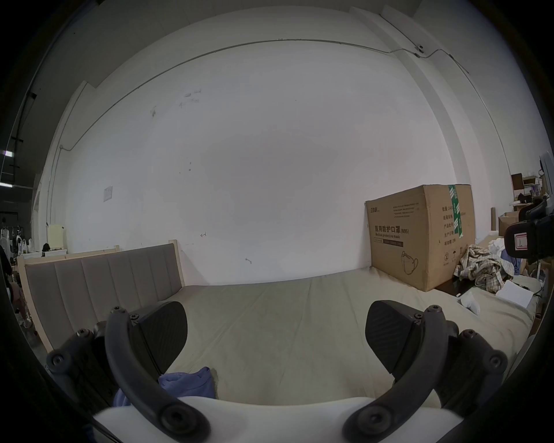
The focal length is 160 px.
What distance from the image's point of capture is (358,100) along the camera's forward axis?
1125 millimetres

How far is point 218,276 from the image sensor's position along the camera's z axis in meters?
1.167

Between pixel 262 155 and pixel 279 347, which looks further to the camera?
pixel 262 155

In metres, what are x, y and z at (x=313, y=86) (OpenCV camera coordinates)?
(0.336, -1.258, 1.151)

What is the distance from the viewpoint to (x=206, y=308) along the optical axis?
738mm

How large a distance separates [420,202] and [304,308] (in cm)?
72.7

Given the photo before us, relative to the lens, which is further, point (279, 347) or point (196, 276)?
point (196, 276)

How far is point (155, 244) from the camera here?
1.197 meters

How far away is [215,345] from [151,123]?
6.848 feet

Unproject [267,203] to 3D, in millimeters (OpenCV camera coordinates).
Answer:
(-69, -132, 1161)

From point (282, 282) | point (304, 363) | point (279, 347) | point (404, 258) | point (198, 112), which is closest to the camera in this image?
point (304, 363)

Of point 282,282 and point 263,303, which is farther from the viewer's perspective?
point 282,282

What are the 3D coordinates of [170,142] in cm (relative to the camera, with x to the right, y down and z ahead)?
(-101.7, -75.3, 121.6)

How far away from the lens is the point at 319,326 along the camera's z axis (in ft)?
1.700

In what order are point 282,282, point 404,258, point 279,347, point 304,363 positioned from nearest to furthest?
1. point 304,363
2. point 279,347
3. point 404,258
4. point 282,282

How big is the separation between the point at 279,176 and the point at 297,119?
1.729ft

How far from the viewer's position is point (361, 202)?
3.700ft

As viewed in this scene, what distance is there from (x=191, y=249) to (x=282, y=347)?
1.054 metres

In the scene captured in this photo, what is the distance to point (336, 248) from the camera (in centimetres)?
113.4

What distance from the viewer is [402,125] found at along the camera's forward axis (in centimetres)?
109.5

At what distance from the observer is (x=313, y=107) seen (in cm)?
115.2

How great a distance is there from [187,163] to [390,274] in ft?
5.702

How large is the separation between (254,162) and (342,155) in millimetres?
683
